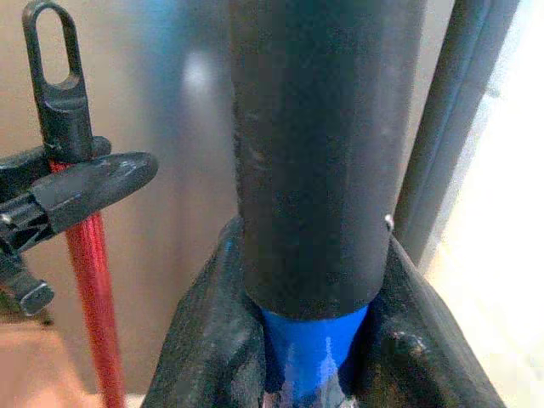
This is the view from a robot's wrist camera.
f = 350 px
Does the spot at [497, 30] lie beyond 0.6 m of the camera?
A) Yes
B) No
B)
